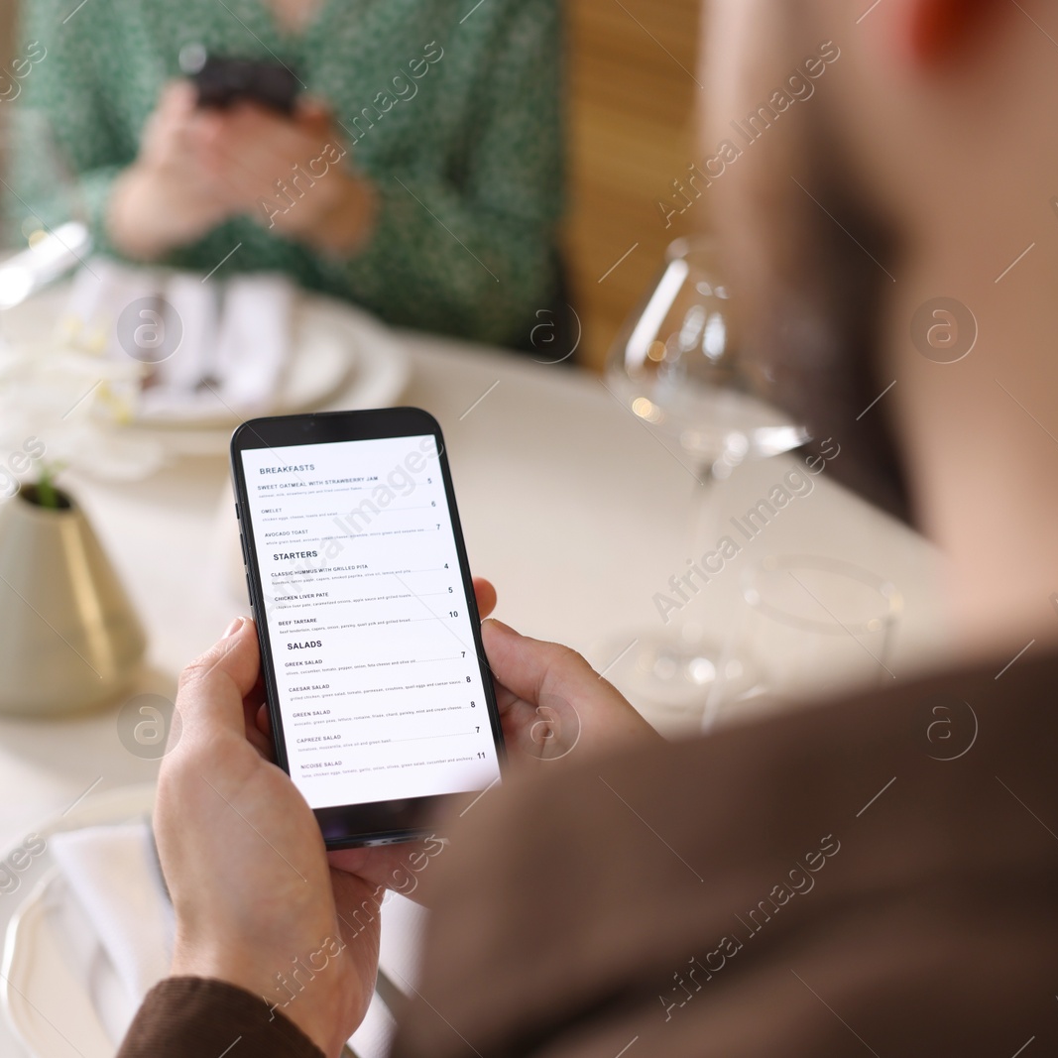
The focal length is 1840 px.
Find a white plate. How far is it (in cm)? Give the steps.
Location: (353, 394)
Edge pixels: (131, 435), (397, 340)
Span in pixels = √((397 − 131)² + (435 − 340)²) = 282 px
True span ≈ 15.3 cm
Depth = focal length × true span ÷ span in pixels = 1840 × 15.3 ÷ 282 = 99.8 cm
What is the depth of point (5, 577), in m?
0.727
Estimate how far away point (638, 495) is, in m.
0.918
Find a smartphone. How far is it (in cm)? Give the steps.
Location: (364, 621)
Edge pixels: (325, 414), (409, 840)
Span in pixels = √((409 − 325)² + (840 − 414)²) = 434 px
True span ≈ 15.2 cm
Depth = focal length × true span ÷ span in pixels = 1840 × 15.2 ÷ 434 = 64.4 cm
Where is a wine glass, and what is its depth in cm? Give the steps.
Location: (705, 433)
Edge pixels: (686, 709), (695, 238)
Span in pixels = √((695 − 686)² + (709 − 238)²) = 471 px
True span ≈ 20.5 cm
Depth = focal length × true span ÷ span in pixels = 1840 × 20.5 ÷ 471 = 80.1 cm
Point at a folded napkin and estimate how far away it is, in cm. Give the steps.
Location: (186, 336)
Edge pixels: (67, 309), (288, 359)
Span in pixels = √((288 − 67)² + (359 − 309)²) = 227 px
True span ≈ 12.1 cm
Depth = focal length × true span ÷ span in pixels = 1840 × 12.1 ÷ 227 = 98.1 cm
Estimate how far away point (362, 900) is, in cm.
64.0
